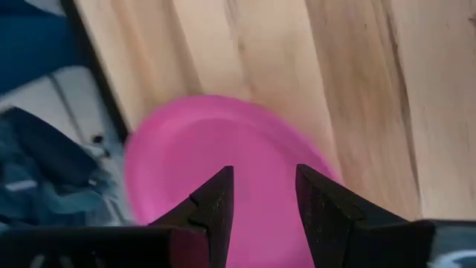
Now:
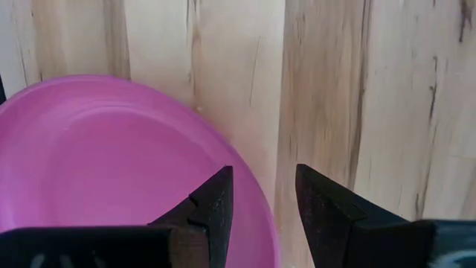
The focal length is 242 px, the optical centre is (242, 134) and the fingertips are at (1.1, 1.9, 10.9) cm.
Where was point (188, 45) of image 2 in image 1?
[237, 56]
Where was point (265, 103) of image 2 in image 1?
[309, 83]
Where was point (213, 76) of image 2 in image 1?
[262, 74]
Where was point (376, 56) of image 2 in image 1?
[400, 10]
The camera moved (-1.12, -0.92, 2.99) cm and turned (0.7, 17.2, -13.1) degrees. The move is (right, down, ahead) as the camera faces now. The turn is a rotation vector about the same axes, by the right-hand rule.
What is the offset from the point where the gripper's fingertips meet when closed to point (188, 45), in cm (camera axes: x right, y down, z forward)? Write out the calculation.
Match in image 1: (237, 56)
Lens distortion: small
Corrected for the turn = (237, 56) rotated by (-0.7, -17.2, 13.1) degrees = (181, 49)
Disparity in x = 181 - 188 = -7 px, too small to triangulate
Estimated depth ≈ 13.3 cm
Right of the camera = (x - centre x) * depth / focal length = (188 - 242) * 13.3 / 242 = -3.0 cm
Down from the camera = (y - centre y) * depth / focal length = (45 - 134) * 13.3 / 242 = -4.9 cm
Offset = (right, down, depth) - fingertips = (-3.0, -4.9, 13.3) - (1.1, 1.9, 10.9) = (-4.1, -6.8, 2.4) cm
Between the fingers? no
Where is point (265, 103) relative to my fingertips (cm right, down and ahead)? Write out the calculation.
Match in image 1: (309, 83)
Lens distortion: small
Corrected for the turn = (309, 83) rotated by (-0.7, -17.2, 13.1) degrees = (244, 96)
Disparity in x = 244 - 265 = -21 px
Pixels from centre = 244 - 242 = 2 px
Depth = (focal length * move right - pixels from centre * move ahead) / disparity = (242 * (-1.12) - 2 * 2.99) / (-21) = (-271.04 - 5.98) / (-21) = -277.02 / (-21) = 13.2 cm
Right of the camera = (x - centre x) * depth / focal length = (265 - 242) * 13.2 / 242 = 1.3 cm
Down from the camera = (y - centre y) * depth / focal length = (103 - 134) * 13.2 / 242 = -1.7 cm
Offset = (right, down, depth) - fingertips = (1.3, -1.7, 13.2) - (1.1, 1.9, 10.9) = (0.2, -3.6, 2.3) cm
Between the fingers? no
